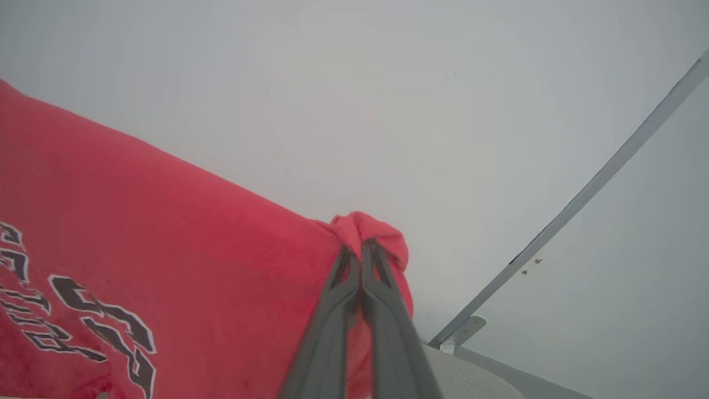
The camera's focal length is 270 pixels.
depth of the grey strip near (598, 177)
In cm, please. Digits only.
40
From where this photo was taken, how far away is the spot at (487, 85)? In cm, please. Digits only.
35
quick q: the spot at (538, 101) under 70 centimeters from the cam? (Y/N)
Y.
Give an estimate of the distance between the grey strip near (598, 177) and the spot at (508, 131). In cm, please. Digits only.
16
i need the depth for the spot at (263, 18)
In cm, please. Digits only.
35
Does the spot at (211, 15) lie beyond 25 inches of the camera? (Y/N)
N.
